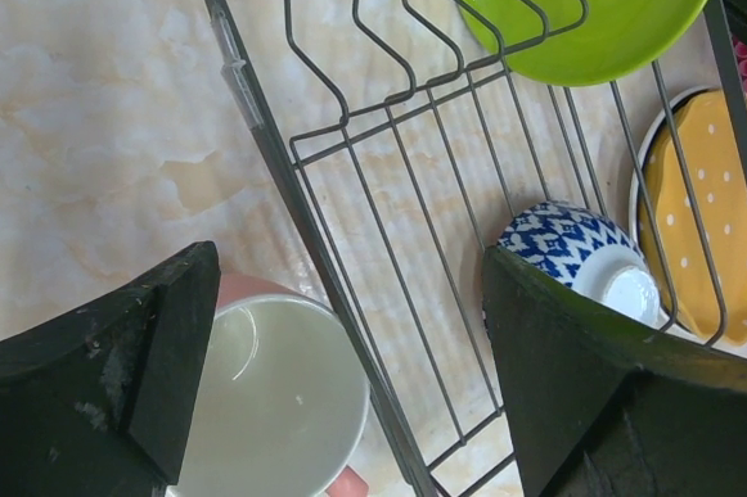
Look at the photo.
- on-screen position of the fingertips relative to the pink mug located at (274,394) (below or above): above
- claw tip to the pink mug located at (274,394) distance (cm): 13
